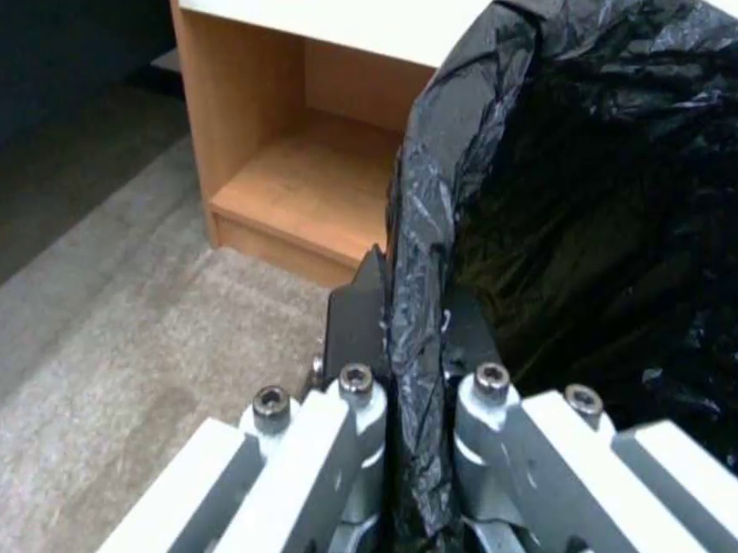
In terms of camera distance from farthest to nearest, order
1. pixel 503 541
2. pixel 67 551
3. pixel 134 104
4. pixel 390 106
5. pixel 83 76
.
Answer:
pixel 134 104, pixel 390 106, pixel 83 76, pixel 67 551, pixel 503 541

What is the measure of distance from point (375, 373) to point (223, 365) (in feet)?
1.549

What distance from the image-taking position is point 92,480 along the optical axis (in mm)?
428

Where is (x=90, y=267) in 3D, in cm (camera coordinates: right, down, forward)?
(-42.1, -1.1, 61.8)

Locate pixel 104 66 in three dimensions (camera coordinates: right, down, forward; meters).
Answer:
(-0.353, -0.211, 0.548)

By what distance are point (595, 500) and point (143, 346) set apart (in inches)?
22.69

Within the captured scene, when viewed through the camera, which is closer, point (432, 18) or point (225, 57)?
point (432, 18)

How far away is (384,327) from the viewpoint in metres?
0.108

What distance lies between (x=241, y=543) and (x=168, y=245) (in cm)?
67.3

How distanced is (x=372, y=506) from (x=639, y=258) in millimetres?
164

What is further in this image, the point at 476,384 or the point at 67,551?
the point at 67,551

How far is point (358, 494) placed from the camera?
0.306ft

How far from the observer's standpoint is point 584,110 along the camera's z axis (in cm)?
15.7

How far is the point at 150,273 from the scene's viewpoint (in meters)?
0.619

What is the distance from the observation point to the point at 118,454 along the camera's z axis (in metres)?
0.446

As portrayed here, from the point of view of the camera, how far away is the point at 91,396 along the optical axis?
0.488 meters

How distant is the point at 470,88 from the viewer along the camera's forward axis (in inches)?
4.76

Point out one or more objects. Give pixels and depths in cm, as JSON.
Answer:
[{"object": "glossy black liner", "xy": [600, 197], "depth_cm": 18.5}]
